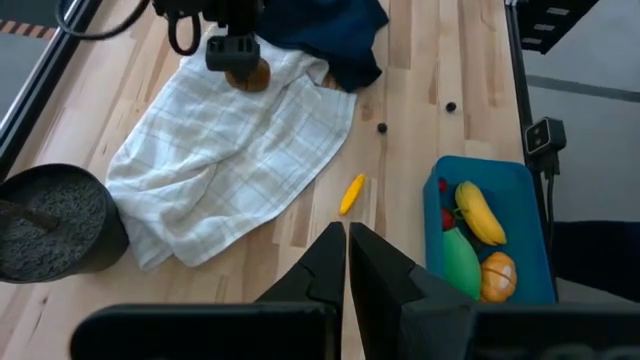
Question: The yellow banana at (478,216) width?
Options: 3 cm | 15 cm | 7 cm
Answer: 3 cm

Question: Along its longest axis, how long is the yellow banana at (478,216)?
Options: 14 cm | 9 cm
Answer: 9 cm

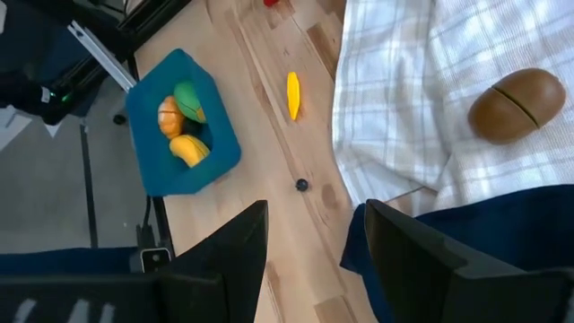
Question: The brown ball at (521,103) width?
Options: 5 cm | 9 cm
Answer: 5 cm

